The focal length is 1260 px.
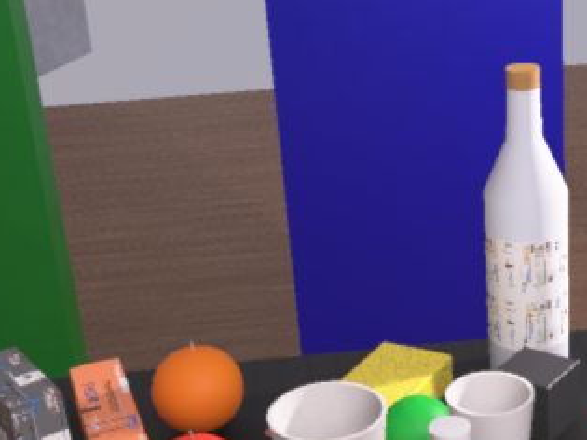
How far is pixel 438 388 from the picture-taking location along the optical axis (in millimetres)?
1152

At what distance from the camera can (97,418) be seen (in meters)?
1.13

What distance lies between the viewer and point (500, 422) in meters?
0.95

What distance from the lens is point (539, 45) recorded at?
228.4cm

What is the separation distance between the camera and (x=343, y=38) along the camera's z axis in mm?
2280

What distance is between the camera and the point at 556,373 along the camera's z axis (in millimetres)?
1079
